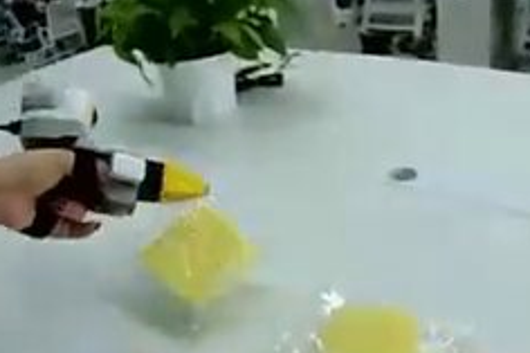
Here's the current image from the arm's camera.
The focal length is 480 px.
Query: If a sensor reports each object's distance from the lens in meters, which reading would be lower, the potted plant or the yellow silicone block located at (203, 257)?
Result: the yellow silicone block
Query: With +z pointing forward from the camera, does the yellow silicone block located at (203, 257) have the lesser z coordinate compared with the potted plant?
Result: yes
